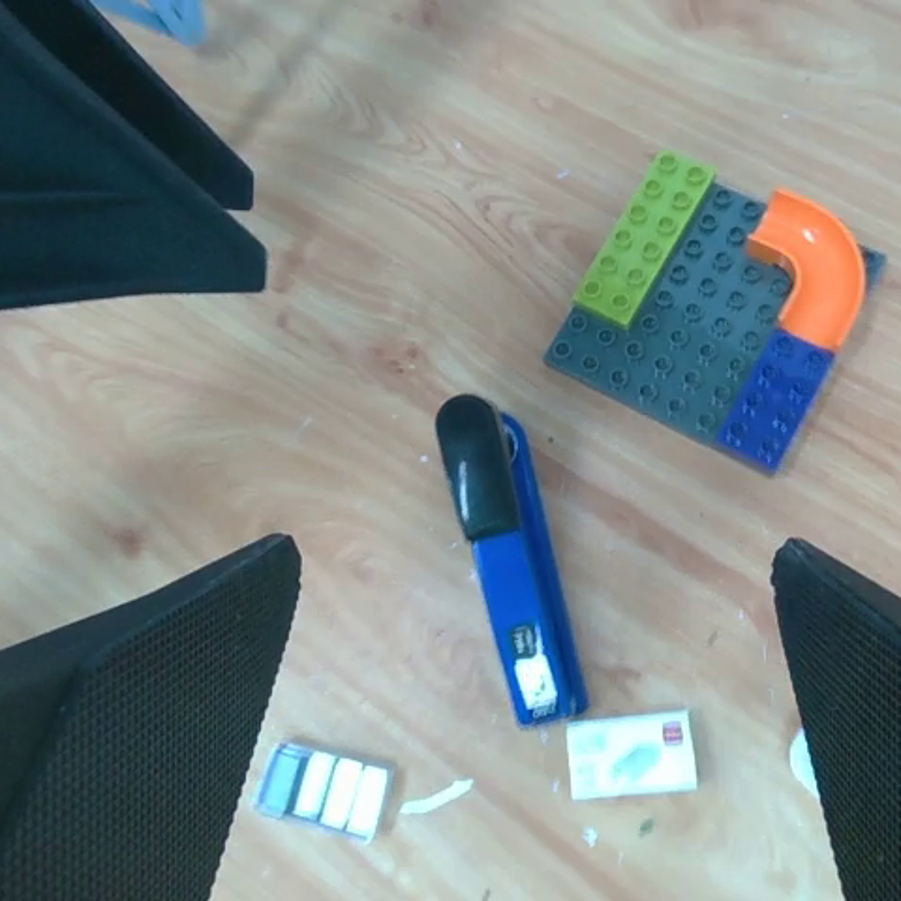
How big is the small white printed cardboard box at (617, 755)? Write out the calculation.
Real span ≈ 5.4 cm
Endpoints: (569, 760), (694, 749)
Span in pixels = sqrt((694 - 569)^2 + (760 - 749)^2) = 125 px
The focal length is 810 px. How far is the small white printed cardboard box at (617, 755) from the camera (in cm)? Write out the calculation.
Depth = focal length * real span / span in pixels = 810 * 5.4 / 125 = 35.0 cm
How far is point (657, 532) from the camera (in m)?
0.39
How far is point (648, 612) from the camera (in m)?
0.38
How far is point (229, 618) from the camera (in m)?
0.12
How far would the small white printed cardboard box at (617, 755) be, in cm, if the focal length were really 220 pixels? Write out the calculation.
Depth = focal length * real span / span in pixels = 220 * 5.4 / 125 = 9.5 cm
